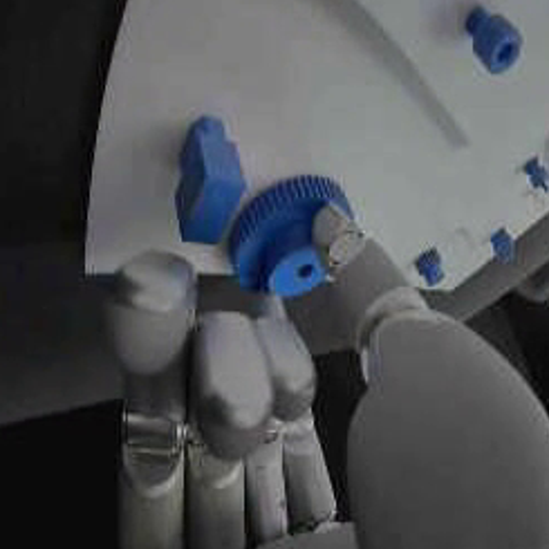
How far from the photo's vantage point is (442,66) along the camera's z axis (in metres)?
0.082

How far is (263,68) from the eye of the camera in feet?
0.278

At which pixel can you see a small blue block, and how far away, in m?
[209, 178], 0.076 m

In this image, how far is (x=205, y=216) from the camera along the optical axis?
0.083 meters

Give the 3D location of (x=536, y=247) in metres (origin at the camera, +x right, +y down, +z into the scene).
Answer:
(0.426, -0.059, 0.379)

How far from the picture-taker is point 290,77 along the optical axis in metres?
0.090

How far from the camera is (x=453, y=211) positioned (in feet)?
0.621

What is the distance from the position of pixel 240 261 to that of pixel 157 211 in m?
0.037

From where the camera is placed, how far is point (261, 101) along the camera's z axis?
9.3 cm

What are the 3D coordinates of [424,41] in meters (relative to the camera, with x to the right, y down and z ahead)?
(0.040, -0.057, 0.074)

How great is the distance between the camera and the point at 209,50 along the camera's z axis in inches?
3.01

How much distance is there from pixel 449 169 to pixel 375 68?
0.275ft

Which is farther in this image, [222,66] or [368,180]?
[368,180]

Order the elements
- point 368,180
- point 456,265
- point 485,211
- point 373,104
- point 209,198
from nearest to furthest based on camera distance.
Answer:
point 209,198
point 373,104
point 368,180
point 485,211
point 456,265

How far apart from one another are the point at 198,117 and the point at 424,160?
0.108 meters

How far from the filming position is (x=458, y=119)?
0.343ft

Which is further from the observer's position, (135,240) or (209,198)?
(135,240)

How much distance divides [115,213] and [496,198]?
0.243 m
